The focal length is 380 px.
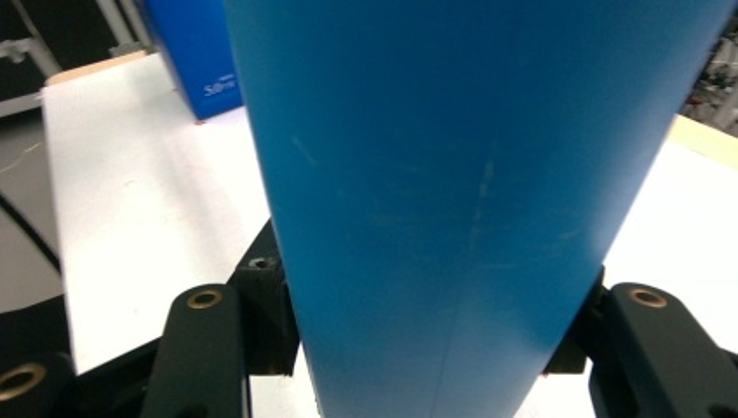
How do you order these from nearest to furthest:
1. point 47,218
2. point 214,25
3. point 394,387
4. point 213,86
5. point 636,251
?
point 394,387, point 636,251, point 214,25, point 213,86, point 47,218

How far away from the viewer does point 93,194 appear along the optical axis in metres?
0.362

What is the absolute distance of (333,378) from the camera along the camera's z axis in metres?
0.074

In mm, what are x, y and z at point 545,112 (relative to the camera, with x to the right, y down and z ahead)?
(17, -9, 37)

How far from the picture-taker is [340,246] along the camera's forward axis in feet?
0.165

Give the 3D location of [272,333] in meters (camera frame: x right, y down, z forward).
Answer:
(-0.019, 0.025, 0.076)

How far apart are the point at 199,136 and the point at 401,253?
425 mm

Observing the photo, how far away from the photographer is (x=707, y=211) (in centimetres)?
30.7

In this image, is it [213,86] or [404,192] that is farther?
[213,86]

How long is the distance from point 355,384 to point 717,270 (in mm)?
321

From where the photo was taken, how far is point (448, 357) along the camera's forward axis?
63 mm

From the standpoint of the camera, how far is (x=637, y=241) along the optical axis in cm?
29.1

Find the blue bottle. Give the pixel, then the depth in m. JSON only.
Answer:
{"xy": [453, 190], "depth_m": 0.042}

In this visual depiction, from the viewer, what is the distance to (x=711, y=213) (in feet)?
1.003

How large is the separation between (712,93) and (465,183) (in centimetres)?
168.5

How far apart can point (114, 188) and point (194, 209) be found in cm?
9.7

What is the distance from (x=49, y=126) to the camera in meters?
0.455

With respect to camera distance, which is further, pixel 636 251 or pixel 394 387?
pixel 636 251
